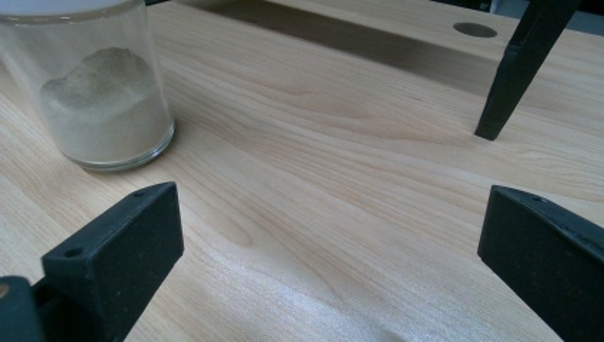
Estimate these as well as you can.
<question>Which of the spot at pixel (369,314) and the spot at pixel (284,177) is at the front, depth-wise?</question>
<answer>The spot at pixel (369,314).</answer>
<question>What is the depth value of the spot at pixel (289,302)?</question>
<answer>Approximately 93 mm.</answer>
<question>How far back from the lens is the spot at pixel (316,215)?</question>
<answer>Approximately 118 mm.</answer>
<question>Estimate depth: the spot at pixel (190,87).</question>
<answer>Approximately 179 mm.</answer>
<question>Find the depth of the spot at pixel (80,91).</question>
<answer>Approximately 101 mm.</answer>
